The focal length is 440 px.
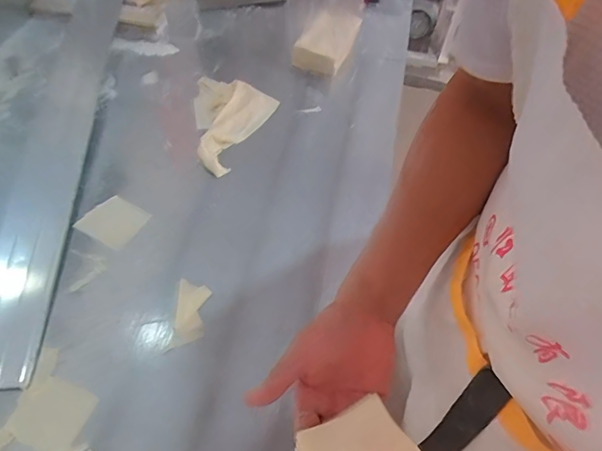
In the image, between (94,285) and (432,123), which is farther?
(94,285)

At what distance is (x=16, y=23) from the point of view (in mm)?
896

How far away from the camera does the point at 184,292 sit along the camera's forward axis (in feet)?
2.023

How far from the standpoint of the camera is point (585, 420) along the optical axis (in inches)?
9.88

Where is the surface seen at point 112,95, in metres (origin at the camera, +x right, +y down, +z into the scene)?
(-0.364, -0.250, 0.840)

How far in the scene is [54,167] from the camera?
2.759 feet

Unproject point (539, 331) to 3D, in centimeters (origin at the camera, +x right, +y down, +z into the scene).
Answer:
(15.0, 6.7, 27.4)

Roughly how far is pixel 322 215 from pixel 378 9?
687 millimetres

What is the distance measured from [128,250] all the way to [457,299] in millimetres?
473

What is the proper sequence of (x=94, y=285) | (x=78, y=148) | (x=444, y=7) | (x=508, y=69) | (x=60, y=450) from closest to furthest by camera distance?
1. (x=508, y=69)
2. (x=60, y=450)
3. (x=94, y=285)
4. (x=78, y=148)
5. (x=444, y=7)

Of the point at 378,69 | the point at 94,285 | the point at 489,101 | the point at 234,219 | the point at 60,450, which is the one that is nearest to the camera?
the point at 489,101

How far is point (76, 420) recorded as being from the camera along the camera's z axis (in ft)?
1.674

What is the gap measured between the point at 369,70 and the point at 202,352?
69.6 cm

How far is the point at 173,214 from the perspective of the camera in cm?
69.3

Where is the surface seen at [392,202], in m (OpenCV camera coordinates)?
(0.091, -0.023, 0.432)

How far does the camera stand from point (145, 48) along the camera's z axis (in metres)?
0.926

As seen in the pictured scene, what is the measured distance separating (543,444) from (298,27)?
2.708 feet

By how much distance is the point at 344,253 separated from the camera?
65.7 cm

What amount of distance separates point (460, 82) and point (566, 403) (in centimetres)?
29.0

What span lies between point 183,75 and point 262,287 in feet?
1.699

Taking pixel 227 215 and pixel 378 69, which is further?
pixel 378 69

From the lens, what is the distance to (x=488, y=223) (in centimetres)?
39.3

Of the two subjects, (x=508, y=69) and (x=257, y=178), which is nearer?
(x=508, y=69)
